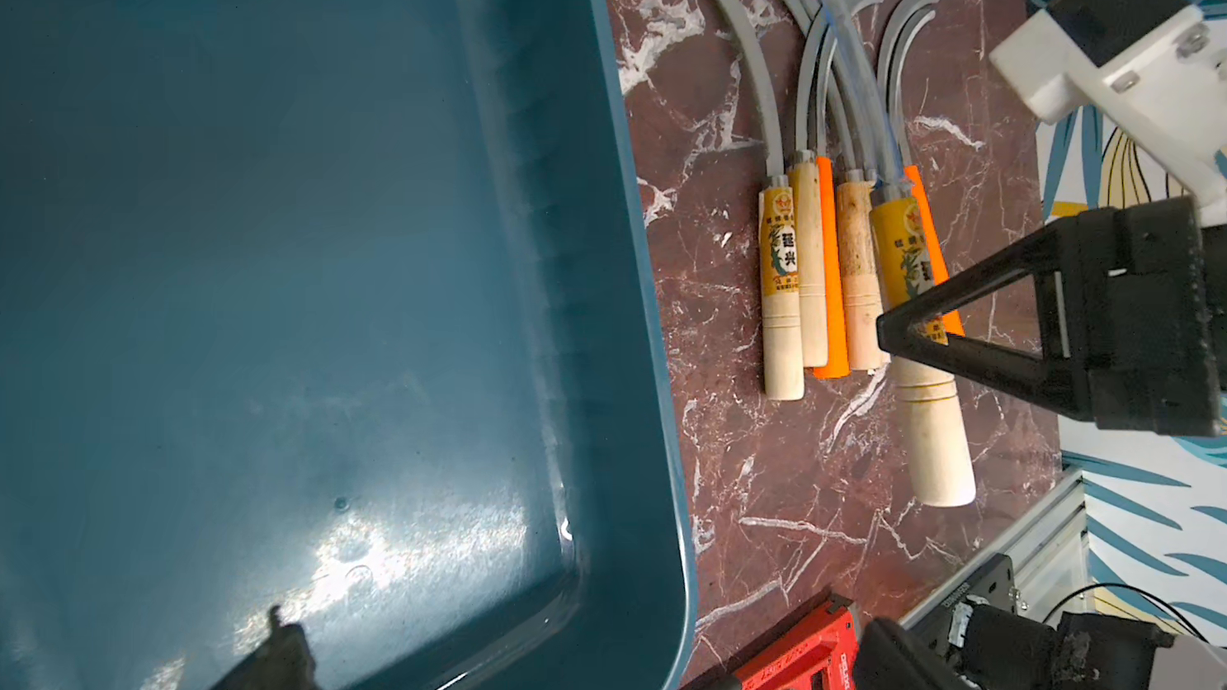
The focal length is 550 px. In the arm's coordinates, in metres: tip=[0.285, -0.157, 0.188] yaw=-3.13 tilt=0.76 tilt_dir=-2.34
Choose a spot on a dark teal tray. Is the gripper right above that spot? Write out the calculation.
Dark teal tray: at (226, 312)
Where the gripper would land: (366, 474)
Offset right in the picture ≈ -0.051 m
Offset up in the picture ≈ 0.062 m
Picture right, in the arm's axes = (cos(yaw), sin(yaw)) = (cos(-3.13), sin(-3.13)) = (-1.000, -0.012)
Picture up, in the arm's axes = (-sin(yaw), cos(yaw)) = (0.012, -1.000)
Move = offset right × picture right + offset up × picture up = -0.051 × (-1.000, -0.012) + 0.062 × (0.012, -1.000) = (0.052, -0.061) m
New position = tip + move = (0.285, -0.157) + (0.052, -0.061) = (0.337, -0.218) m
Distance to move = √(0.052² + (-0.061)²) = 0.080 m
Lined up (within 0.02 m)? 0.080 ≥ 0.02, so no
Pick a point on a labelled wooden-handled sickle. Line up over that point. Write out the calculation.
Labelled wooden-handled sickle: at (853, 195)
Where the gripper would land: (366, 474)
Offset right in the picture ≈ 0.326 m
Offset up in the picture ≈ 0.154 m
Picture right, in the arm's axes = (cos(yaw), sin(yaw)) = (cos(-3.13), sin(-3.13)) = (-1.000, -0.012)
Picture up, in the arm's axes = (-sin(yaw), cos(yaw)) = (0.012, -1.000)
Move = offset right × picture right + offset up × picture up = 0.326 × (-1.000, -0.012) + 0.154 × (0.012, -1.000) = (-0.324, -0.158) m
New position = tip + move = (0.285, -0.157) + (-0.324, -0.158) = (-0.039, -0.315) m
Distance to move = √((-0.324)² + (-0.158)²) = 0.360 m
Already lined up (within 0.02 m)? 0.360 ≥ 0.02, so no
